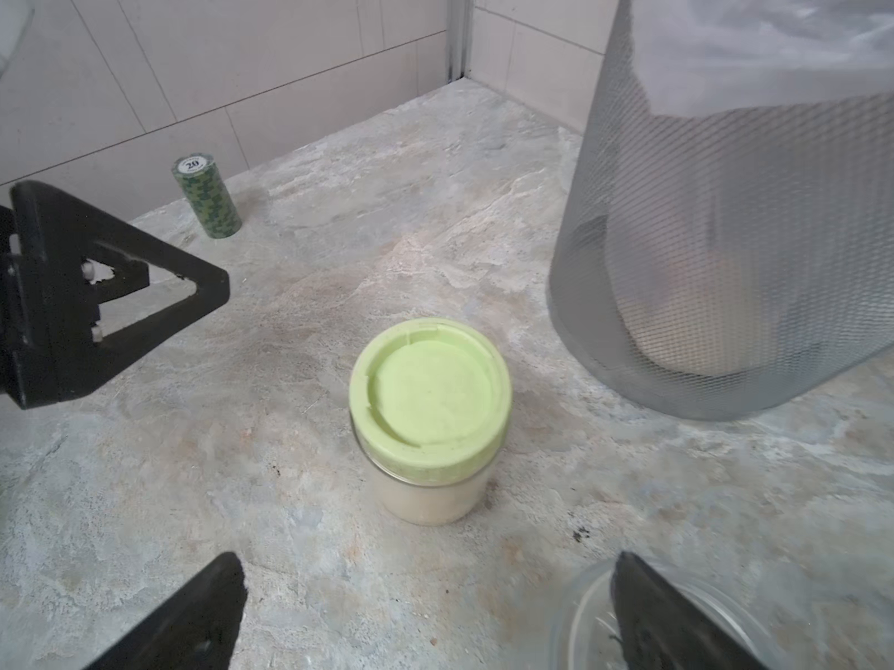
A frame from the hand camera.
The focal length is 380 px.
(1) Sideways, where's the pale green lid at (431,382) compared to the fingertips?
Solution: right by 0.4 cm
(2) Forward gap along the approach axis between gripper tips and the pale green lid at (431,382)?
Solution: around 10.3 cm
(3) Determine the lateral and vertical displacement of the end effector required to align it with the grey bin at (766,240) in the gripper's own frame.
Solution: right by 16.7 cm; up by 5.3 cm
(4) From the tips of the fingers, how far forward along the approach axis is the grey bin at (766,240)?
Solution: around 12.6 cm
